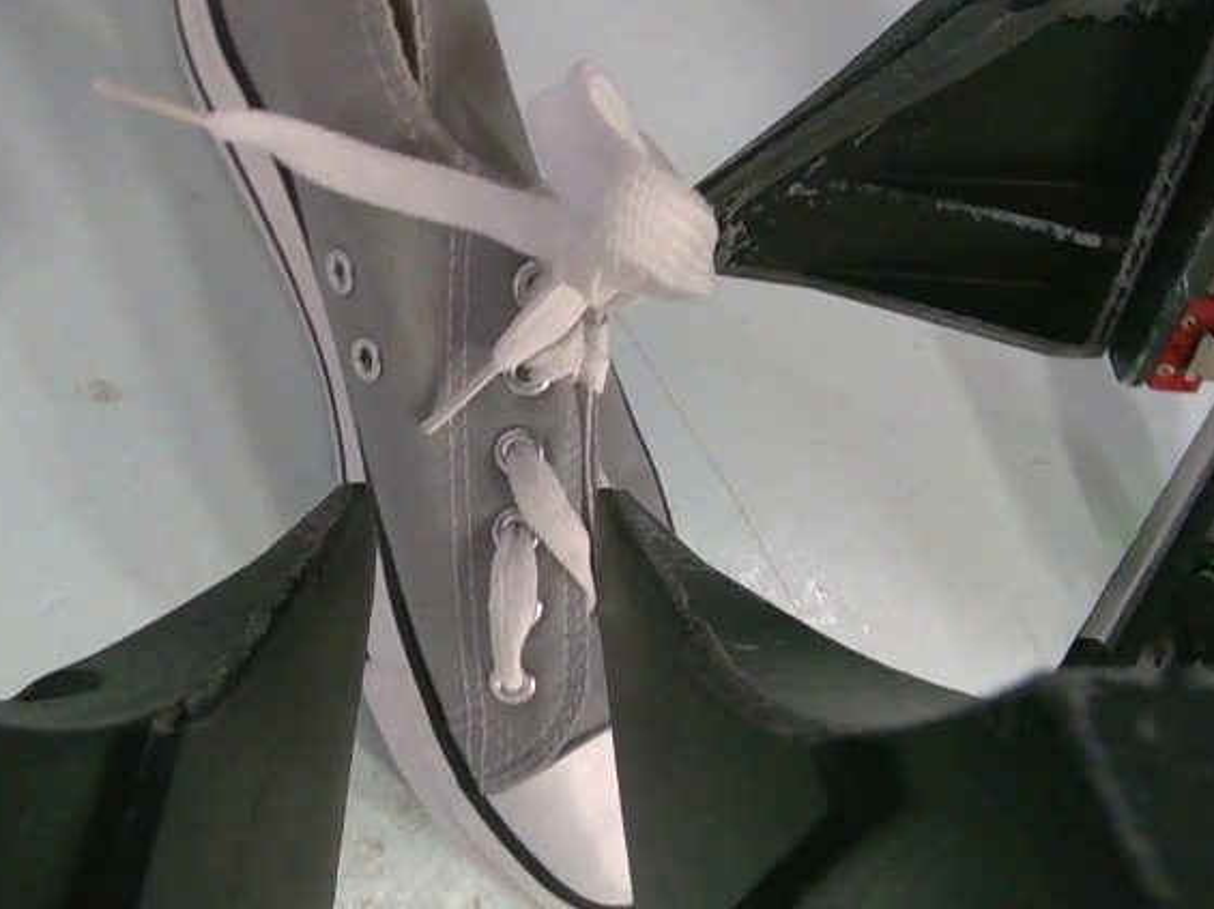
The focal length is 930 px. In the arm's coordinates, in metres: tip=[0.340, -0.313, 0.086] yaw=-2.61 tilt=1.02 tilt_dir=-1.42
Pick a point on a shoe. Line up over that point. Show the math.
Shoe: pixel (460, 254)
Going straight down, the gripper lands at: (307, 481)
Error right in the picture ≈ 0.007 m
Error up in the picture ≈ 0.044 m
Picture right, in the arm's axes = (cos(yaw), sin(yaw)) = (cos(-2.61), sin(-2.61)) = (-0.862, -0.507)
Picture up, in the arm's axes = (-sin(yaw), cos(yaw)) = (0.507, -0.862)
Move = error right × picture right + error up × picture up = 0.007 × (-0.862, -0.507) + 0.044 × (0.507, -0.862) = (0.016, -0.041) m
Target = tip + move = (0.340, -0.313) + (0.016, -0.041) = (0.356, -0.354) m
Distance to move = √(0.016² + (-0.041)²) = 0.044 m
Lined up before the move (within 0.02 m)? 0.044 ≥ 0.02, so no
